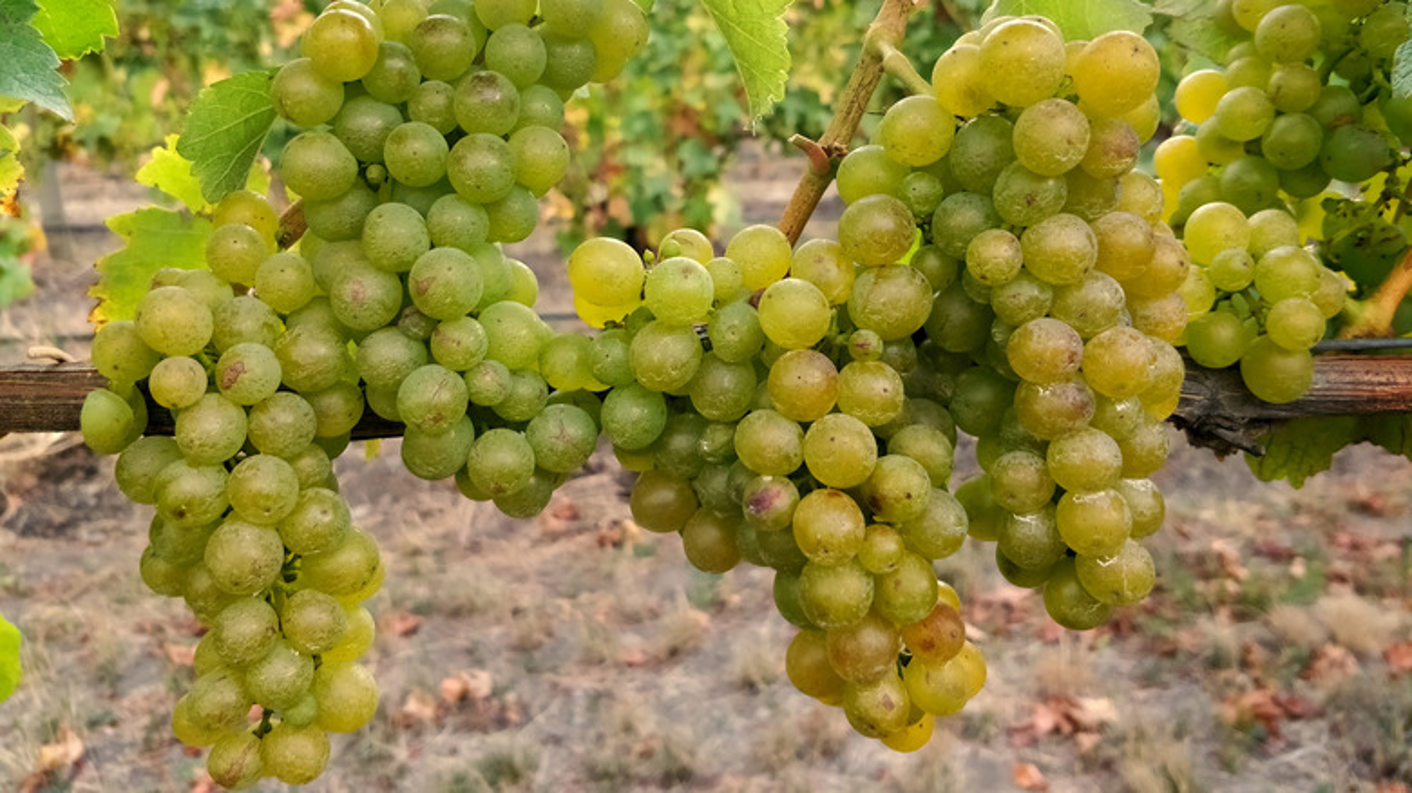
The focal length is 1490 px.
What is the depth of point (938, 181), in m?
0.296
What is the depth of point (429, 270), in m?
0.280
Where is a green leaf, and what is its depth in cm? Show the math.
Location: (227, 131)
Endpoints: (201, 192), (252, 73)
Span in pixels = sqrt((252 - 201)^2 + (192 - 73)^2) = 129 px
Real span ≈ 2.8 cm
Depth = focal length * real span / span in pixels = 1490 * 2.8 / 129 = 32.3 cm
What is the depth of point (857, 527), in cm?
27.7
